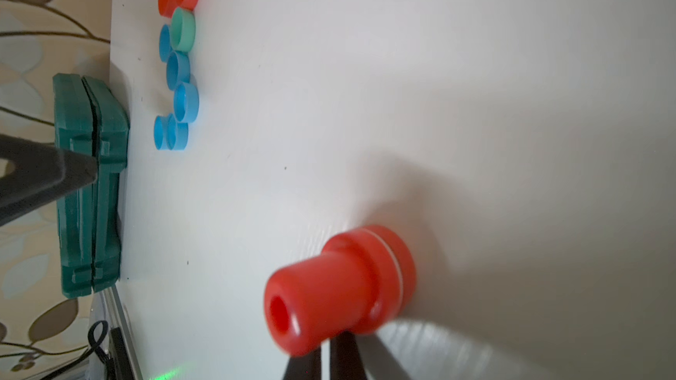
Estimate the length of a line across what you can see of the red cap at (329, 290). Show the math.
Actual size ≈ 4.3 cm
Edges: (264, 313), (413, 263)
Size in the image = √((413 − 264)² + (313 − 263)²) = 157 px
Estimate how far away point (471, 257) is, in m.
0.07
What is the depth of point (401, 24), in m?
0.08
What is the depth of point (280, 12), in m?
0.11
